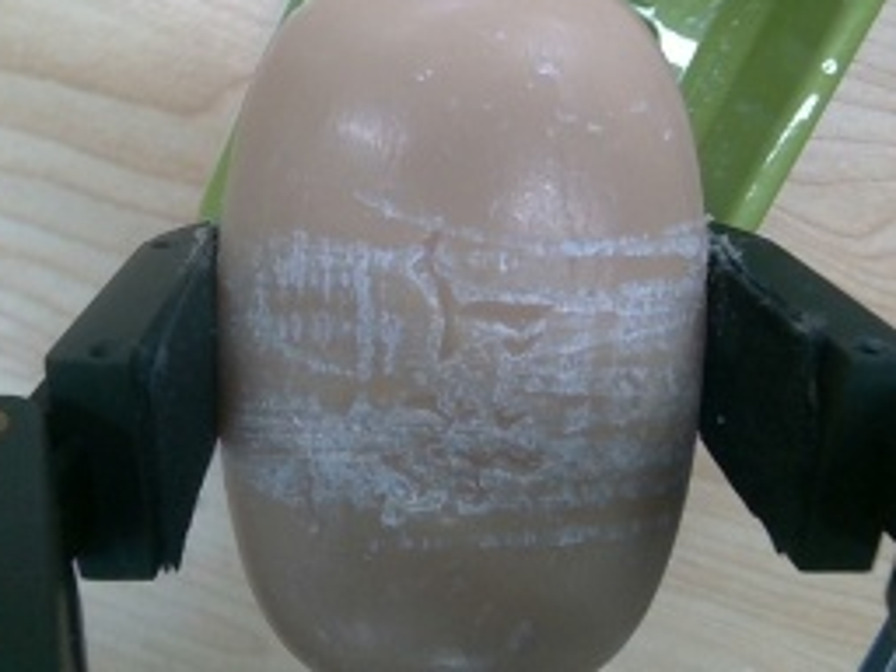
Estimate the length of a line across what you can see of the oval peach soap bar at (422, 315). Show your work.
Physical size: about 5.3 cm
Opposite edges: (222, 315), (701, 315)
Size in the image = 701 - 222 = 479 px
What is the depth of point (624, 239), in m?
0.078
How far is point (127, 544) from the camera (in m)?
0.071
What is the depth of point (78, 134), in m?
0.157
